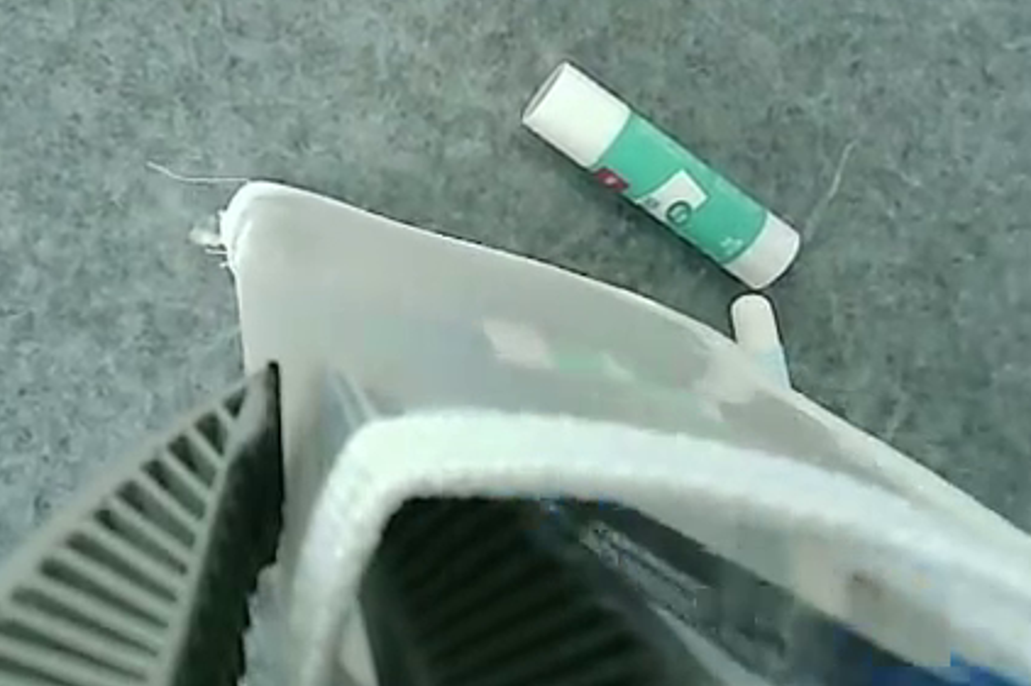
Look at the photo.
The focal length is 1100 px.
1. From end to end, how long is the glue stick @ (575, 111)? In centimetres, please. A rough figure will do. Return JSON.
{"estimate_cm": 8}
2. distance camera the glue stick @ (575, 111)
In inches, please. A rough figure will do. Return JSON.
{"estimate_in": 11}
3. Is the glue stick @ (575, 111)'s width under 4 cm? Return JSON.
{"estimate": true}
